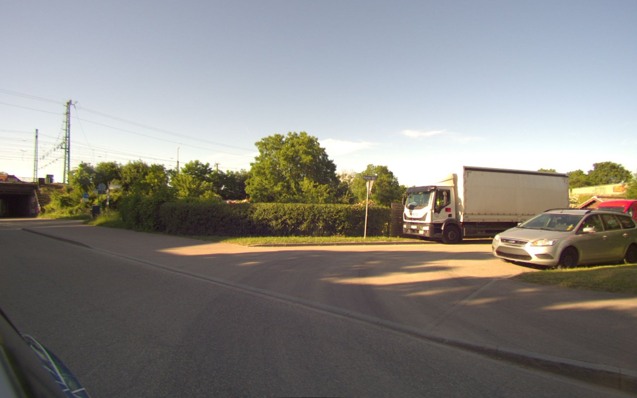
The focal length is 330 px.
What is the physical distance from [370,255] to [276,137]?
45.7m

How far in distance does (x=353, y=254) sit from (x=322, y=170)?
4140cm

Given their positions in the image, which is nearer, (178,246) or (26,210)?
(178,246)

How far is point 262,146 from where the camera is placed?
53.3m

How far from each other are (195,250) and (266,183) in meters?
38.0

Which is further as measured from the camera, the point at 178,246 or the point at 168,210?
the point at 168,210

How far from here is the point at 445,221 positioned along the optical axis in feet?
50.4

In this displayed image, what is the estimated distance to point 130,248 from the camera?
1355 centimetres

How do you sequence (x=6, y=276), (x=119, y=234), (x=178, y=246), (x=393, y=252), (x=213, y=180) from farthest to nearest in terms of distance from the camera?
(x=213, y=180), (x=119, y=234), (x=178, y=246), (x=393, y=252), (x=6, y=276)

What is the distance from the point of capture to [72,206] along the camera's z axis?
162 feet

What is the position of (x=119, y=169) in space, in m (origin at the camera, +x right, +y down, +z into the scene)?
(-37.32, -5.33, 63.59)

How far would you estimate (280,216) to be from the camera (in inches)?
635

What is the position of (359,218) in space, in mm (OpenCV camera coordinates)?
(2319, 1012, 16553)

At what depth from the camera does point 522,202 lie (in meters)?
16.7

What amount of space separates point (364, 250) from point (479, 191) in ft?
22.9

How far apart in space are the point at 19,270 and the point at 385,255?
33.5ft

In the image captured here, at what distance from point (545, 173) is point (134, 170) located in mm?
62656

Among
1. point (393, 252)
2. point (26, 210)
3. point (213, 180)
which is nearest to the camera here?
point (393, 252)

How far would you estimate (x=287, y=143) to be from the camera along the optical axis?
5611cm

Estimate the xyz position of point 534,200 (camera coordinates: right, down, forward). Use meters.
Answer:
(11.40, 0.12, 17.05)

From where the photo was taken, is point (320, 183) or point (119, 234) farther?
point (320, 183)

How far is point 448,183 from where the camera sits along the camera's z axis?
617 inches

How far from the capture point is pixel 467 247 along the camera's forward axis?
14.9 metres
